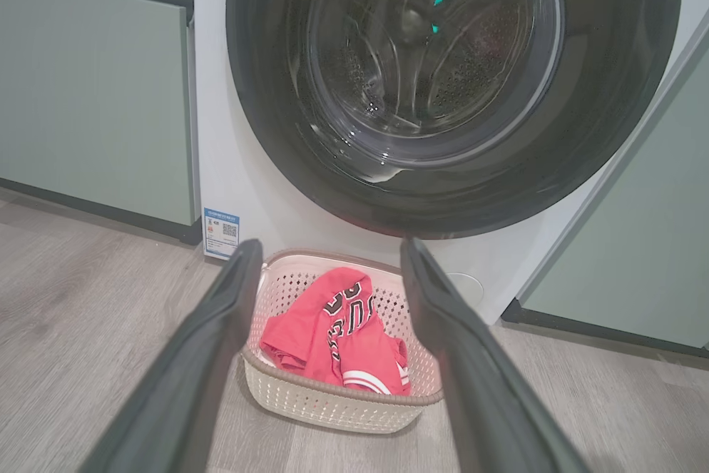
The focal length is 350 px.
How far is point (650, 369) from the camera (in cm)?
74.6
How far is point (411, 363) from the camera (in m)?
0.598
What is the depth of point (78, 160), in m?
0.634
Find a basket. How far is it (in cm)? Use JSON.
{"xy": [314, 402], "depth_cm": 45.0}
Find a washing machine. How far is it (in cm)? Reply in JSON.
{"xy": [429, 88], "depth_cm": 49.1}
